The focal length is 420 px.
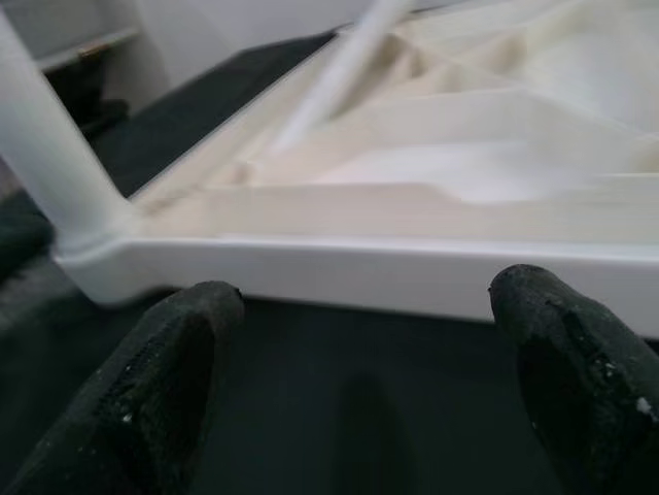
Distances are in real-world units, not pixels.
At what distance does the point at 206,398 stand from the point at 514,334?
0.063 meters

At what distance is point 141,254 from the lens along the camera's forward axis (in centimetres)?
23.7

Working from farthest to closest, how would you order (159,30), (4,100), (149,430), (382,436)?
(159,30) > (4,100) > (382,436) > (149,430)

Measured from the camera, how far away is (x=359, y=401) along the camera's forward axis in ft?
0.522

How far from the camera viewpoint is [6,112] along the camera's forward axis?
0.205 m

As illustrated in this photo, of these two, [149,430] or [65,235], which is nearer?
[149,430]

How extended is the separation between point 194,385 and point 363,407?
97 mm

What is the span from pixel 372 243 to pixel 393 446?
0.241 ft

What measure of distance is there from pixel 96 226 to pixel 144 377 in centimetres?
20.8

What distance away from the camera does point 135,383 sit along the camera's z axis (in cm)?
6.1

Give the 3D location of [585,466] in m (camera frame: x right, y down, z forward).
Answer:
(0.040, 0.035, 0.065)

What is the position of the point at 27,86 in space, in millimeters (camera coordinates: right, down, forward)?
(-153, -79, 209)

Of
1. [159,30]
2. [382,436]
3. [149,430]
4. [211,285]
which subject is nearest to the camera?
[149,430]

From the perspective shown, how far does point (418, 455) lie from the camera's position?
0.134 m

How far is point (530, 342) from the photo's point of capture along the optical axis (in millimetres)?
79

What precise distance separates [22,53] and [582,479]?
0.900ft

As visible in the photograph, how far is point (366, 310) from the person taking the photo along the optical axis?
193 mm

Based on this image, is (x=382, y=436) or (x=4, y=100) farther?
(x=4, y=100)

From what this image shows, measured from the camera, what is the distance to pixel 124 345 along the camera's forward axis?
0.068 m

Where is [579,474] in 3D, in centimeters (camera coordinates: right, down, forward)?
(4.0, 3.7, 6.7)

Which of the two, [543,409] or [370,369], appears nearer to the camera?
[543,409]

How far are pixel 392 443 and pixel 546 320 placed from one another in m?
0.088

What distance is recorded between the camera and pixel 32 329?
26.3cm
